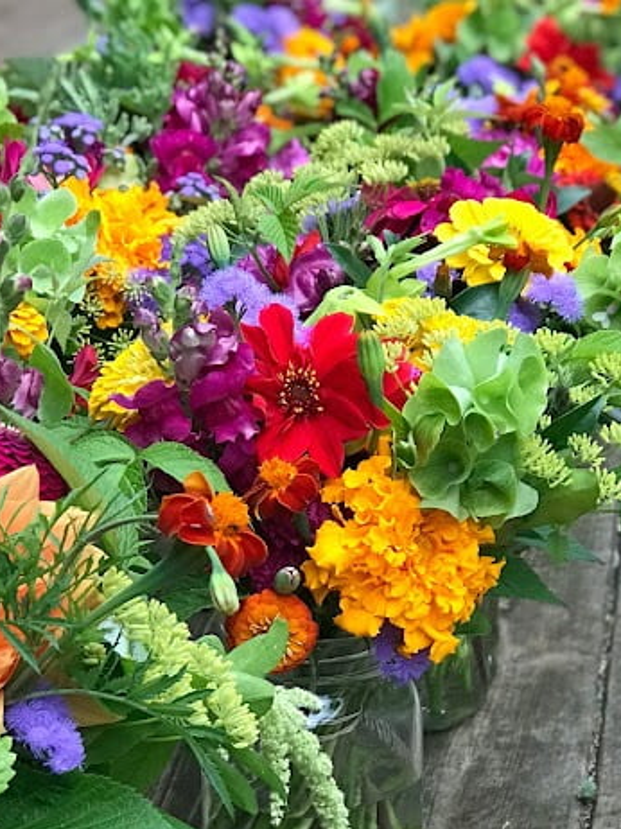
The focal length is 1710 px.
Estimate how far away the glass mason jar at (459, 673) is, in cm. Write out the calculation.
Endpoints: (496, 599), (426, 732)
Real span ≈ 11.3 cm
Span in the image = √((496 - 426)² + (732 - 599)²) = 150 px
Depth = focal length × real span / span in the image = 1710 × 11.3 / 150 = 128.8 cm
